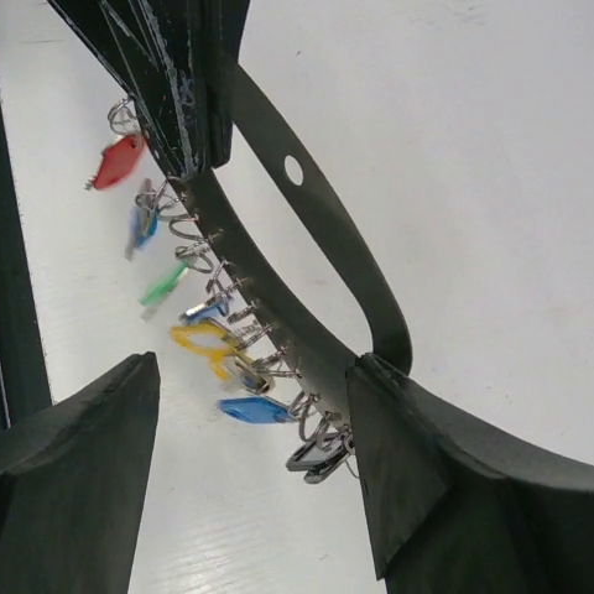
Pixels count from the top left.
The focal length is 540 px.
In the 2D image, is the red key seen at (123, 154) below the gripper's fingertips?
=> no
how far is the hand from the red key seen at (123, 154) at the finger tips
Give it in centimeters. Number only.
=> 35.4
